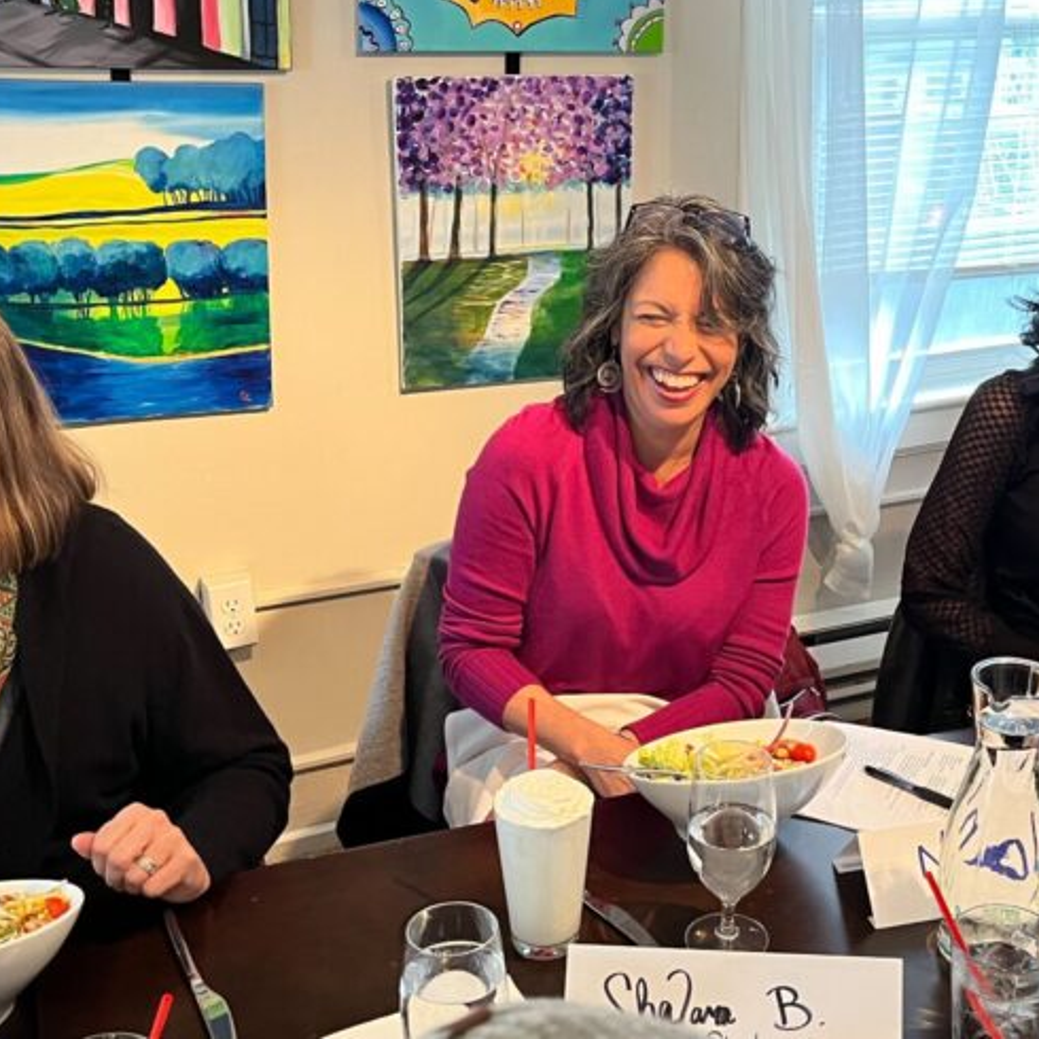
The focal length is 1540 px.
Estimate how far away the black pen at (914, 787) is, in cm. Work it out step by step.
Edge pixels: (862, 767), (953, 805)
Actual size across the view ≈ 9.6 cm
Apparent size = √((953 - 862)² + (805 - 767)²) = 99 px
Depth = focal length × actual size / apparent size = 1540 × 9.6 / 99 = 149.3 cm
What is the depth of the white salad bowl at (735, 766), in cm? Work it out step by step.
Edge pixels: (625, 770), (847, 748)
Actual size across the view ≈ 20.6 cm
Apparent size = √((847 - 625)² + (770 - 748)²) = 223 px
Depth = focal length × actual size / apparent size = 1540 × 20.6 / 223 = 142.3 cm
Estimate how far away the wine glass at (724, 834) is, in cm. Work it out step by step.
Edge pixels: (729, 743), (729, 951)
Actual size across the view ≈ 16.9 cm
Apparent size = 951 - 743 = 208 px
Depth = focal length × actual size / apparent size = 1540 × 16.9 / 208 = 125.1 cm
